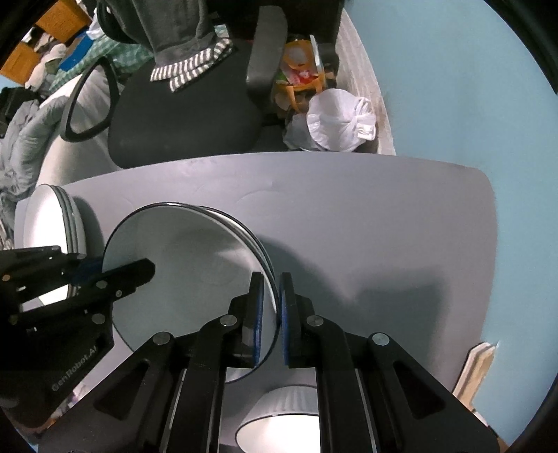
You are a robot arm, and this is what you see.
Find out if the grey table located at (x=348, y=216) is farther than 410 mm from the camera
No.
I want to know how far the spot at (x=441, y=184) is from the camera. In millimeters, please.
I'd estimate 164 mm.
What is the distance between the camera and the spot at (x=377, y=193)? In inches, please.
The camera is 6.8 in from the spot at (x=377, y=193).
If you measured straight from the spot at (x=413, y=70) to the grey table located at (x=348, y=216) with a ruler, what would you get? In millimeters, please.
It's about 378 mm.
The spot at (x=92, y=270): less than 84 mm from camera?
No.
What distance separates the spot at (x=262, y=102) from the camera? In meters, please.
I'd say 0.303 m.
